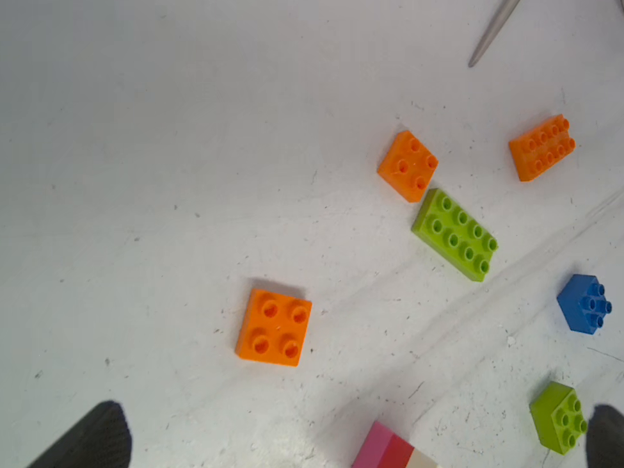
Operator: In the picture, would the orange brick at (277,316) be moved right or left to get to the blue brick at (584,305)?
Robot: right
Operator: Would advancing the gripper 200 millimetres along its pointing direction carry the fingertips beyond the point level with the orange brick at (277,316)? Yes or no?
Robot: yes
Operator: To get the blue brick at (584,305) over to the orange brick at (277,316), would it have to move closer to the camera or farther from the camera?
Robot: closer
